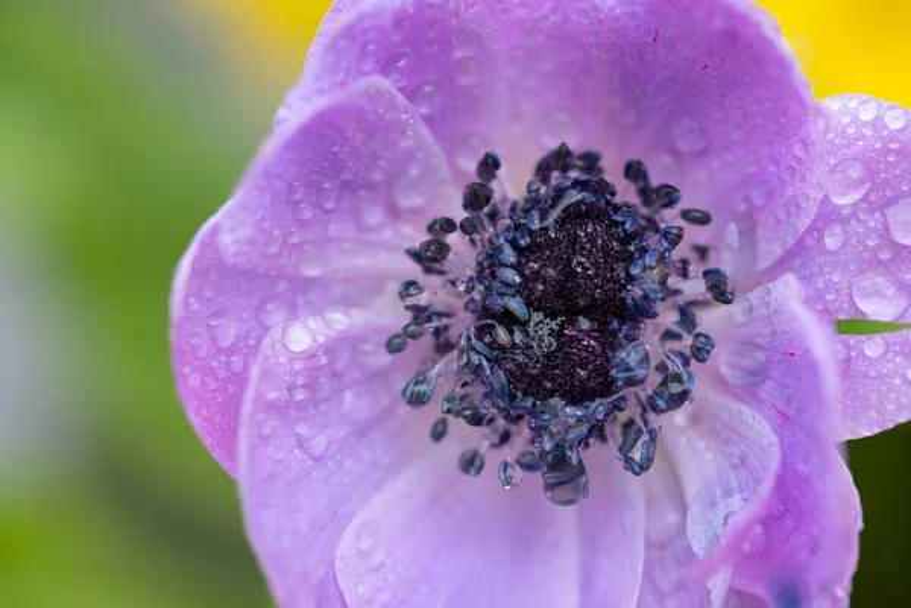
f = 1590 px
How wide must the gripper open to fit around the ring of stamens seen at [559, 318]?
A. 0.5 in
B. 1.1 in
B

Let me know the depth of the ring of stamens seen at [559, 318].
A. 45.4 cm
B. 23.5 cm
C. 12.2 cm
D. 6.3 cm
C

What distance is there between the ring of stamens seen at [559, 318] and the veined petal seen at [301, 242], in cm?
2.1 cm

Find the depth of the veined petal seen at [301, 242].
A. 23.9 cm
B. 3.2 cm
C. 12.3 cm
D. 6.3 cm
C

